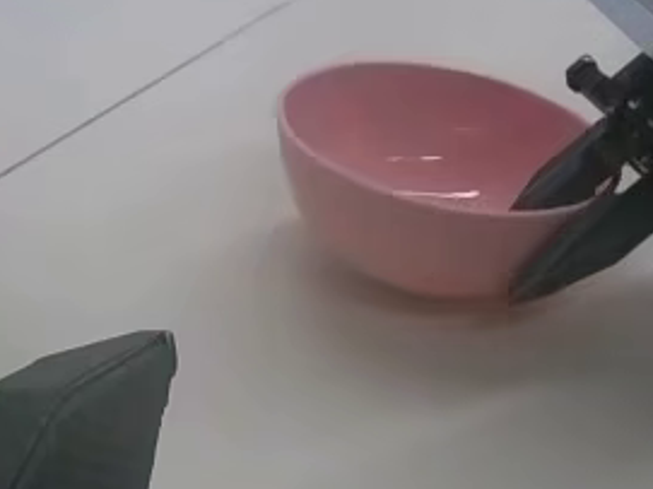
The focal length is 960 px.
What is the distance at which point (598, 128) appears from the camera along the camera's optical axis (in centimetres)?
33.9

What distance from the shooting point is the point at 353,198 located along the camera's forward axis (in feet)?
1.07

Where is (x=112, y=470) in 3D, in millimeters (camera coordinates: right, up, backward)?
(-19, -20, -85)

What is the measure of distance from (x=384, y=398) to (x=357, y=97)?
134mm

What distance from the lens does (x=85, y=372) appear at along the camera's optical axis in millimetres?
83

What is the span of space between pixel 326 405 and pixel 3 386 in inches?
10.07

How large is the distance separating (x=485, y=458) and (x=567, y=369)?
0.183 feet

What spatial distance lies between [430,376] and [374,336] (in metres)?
0.03

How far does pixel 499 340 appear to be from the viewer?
1.177ft

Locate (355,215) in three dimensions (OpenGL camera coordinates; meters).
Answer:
(0.010, 0.010, -0.332)

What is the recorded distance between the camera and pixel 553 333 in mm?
361

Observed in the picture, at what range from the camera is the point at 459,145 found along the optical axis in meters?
0.41

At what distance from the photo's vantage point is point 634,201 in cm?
32.5

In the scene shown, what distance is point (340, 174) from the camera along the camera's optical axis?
326mm

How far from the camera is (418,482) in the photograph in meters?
0.30

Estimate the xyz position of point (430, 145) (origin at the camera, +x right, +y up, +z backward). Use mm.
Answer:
(45, 43, -414)

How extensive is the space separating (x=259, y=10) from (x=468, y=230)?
0.34 m
